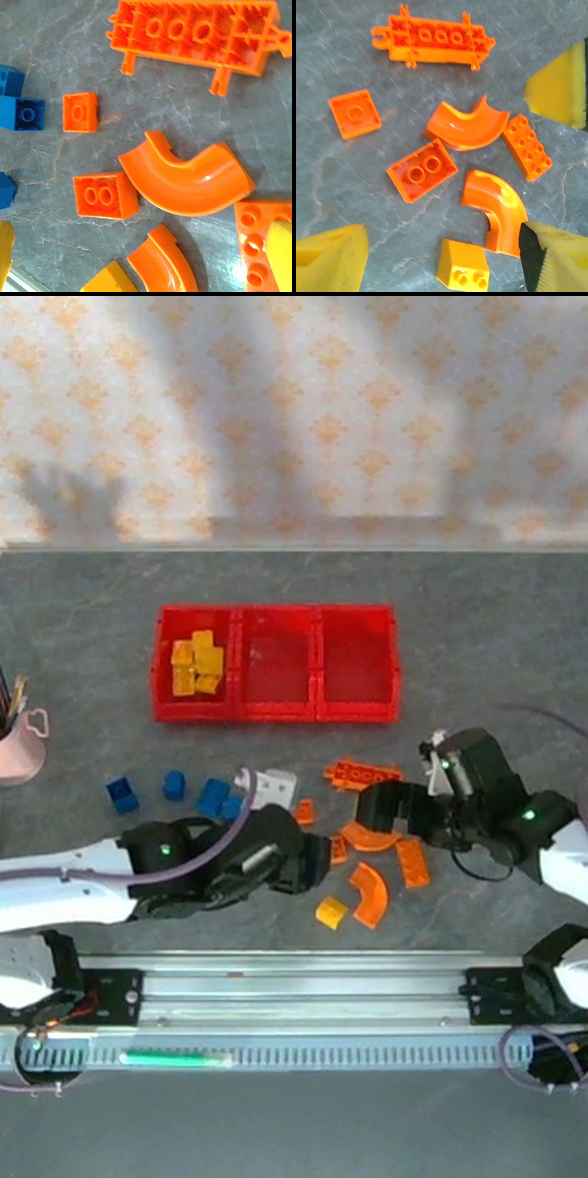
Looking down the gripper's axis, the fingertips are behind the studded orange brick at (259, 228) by 30 millimetres.
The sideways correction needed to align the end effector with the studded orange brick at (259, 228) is 63 millimetres to the right.
